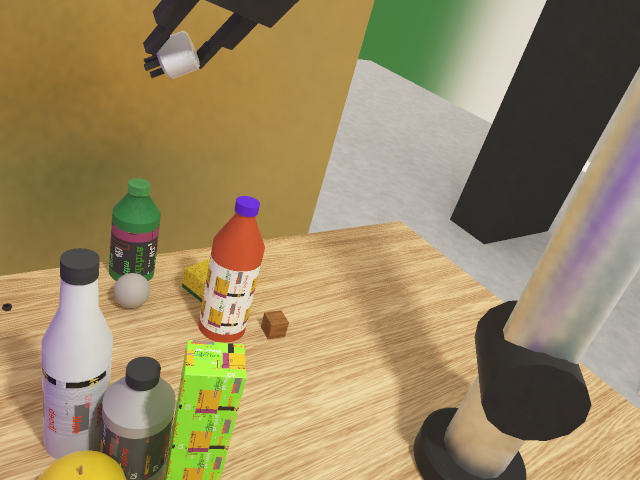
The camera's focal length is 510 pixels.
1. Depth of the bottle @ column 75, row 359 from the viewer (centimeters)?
45.1 cm.
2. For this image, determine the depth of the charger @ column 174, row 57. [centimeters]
Depth: 45.8 cm.
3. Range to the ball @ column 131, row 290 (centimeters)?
Its depth is about 69.8 cm.
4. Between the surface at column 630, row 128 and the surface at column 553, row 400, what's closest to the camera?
the surface at column 630, row 128
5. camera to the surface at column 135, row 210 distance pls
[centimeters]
That's 71.5 cm.
